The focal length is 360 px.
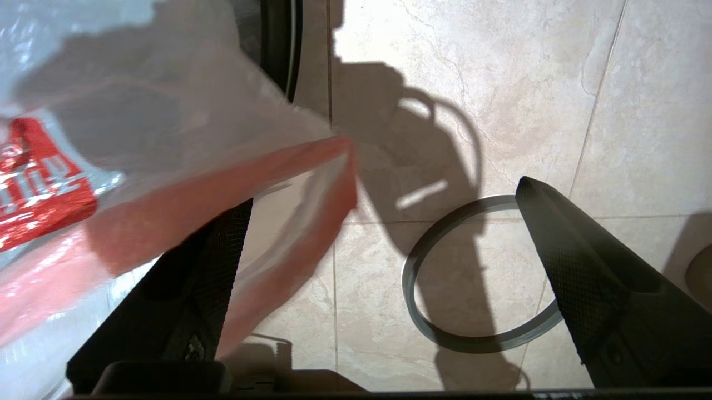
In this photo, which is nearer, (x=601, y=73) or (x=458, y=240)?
(x=601, y=73)

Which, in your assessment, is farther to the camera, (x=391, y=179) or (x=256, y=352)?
(x=256, y=352)

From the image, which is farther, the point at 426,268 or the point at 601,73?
the point at 426,268

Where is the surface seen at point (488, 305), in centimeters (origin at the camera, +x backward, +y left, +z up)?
(-52.5, -19.2, -15.3)

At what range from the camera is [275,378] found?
0.565m

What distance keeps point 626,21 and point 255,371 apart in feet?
2.158

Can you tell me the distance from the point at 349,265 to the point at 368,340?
142 mm

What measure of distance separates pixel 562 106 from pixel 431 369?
0.432 meters

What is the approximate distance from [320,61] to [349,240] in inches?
8.62

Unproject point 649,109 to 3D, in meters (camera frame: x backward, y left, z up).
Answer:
(-0.411, -0.338, 0.106)

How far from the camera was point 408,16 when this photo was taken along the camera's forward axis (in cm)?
35.8

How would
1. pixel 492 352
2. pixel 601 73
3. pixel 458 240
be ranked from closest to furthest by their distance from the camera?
pixel 601 73 → pixel 458 240 → pixel 492 352

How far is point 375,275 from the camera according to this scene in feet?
1.610

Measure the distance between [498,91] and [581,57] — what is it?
0.302 feet

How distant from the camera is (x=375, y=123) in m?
0.402

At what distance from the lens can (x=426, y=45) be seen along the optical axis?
370 millimetres

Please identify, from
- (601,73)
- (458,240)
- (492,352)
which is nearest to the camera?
(601,73)

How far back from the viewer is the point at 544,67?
38.6 centimetres

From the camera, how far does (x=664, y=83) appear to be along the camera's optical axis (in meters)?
0.400

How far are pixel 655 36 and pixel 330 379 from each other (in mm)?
616

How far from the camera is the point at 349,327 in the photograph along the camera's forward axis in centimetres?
52.8

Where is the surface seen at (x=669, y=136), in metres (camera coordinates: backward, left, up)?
(-0.428, -0.375, 0.077)

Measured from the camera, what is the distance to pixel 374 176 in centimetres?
43.0
